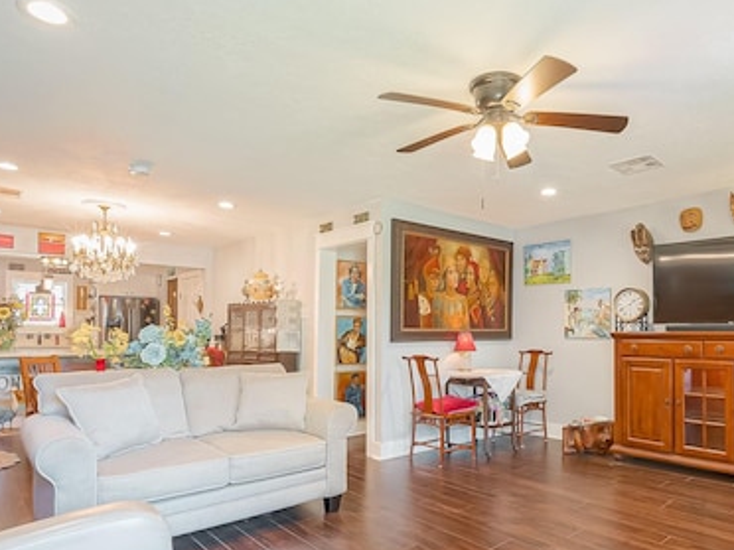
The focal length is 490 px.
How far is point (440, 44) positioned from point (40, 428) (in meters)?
2.77

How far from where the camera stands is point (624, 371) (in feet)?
13.7

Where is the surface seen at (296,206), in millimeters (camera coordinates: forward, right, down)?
(5437, -664, -686)

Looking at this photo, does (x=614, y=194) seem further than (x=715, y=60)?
Yes

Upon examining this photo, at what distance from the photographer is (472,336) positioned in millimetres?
5503

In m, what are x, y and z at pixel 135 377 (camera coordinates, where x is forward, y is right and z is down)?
(3.34, -1.42, 0.68)

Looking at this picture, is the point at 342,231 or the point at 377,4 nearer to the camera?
the point at 377,4

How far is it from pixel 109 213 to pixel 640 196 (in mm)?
5680

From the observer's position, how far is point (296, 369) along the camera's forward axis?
6.34 m

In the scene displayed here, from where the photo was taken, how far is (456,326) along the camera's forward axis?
5.37 m

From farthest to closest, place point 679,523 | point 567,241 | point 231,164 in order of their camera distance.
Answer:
point 567,241 → point 231,164 → point 679,523

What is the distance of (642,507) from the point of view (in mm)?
2955

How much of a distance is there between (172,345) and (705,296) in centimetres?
430

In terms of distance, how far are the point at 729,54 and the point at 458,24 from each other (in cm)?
128

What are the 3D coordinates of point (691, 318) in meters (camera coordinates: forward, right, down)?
(3.93, 2.89, 0.38)

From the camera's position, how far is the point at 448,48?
7.66ft

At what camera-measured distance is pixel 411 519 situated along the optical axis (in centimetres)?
302

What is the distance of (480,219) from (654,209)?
6.09ft

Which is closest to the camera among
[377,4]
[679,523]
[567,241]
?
[377,4]

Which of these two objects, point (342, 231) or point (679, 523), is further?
point (342, 231)

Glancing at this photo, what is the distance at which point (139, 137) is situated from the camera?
376 centimetres

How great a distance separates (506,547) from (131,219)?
564 centimetres

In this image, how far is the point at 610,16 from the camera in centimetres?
201
